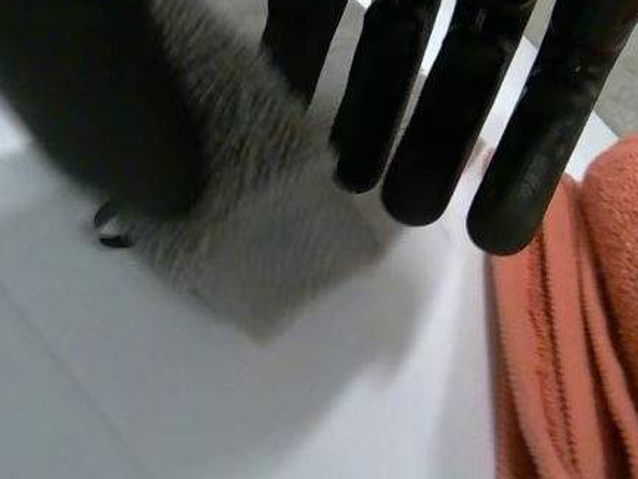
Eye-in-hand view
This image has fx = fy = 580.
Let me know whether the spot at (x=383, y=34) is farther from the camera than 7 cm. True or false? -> true
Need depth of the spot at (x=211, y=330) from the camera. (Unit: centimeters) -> 12.9 cm
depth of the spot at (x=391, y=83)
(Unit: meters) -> 0.133 m
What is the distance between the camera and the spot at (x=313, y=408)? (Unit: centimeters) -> 13.3 cm
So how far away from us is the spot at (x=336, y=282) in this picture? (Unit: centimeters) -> 16.1 cm
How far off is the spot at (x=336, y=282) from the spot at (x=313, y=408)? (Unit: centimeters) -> 3.9 cm
